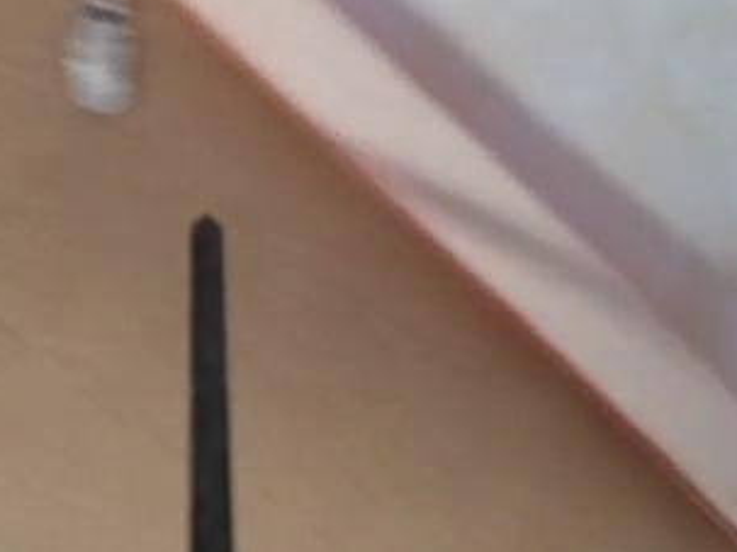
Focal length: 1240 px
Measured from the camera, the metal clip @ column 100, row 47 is 20.8 centimetres away.
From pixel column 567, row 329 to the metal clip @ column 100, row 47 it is 9.2 centimetres.
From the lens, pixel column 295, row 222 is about 20.6 centimetres away.
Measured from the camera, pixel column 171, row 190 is 20.6 centimetres away.
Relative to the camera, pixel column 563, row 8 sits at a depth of 22.5 centimetres.
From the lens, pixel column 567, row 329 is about 20.0 centimetres away.
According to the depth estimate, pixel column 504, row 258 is 20.1 centimetres from the camera.
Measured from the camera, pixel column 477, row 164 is 20.3 centimetres away.
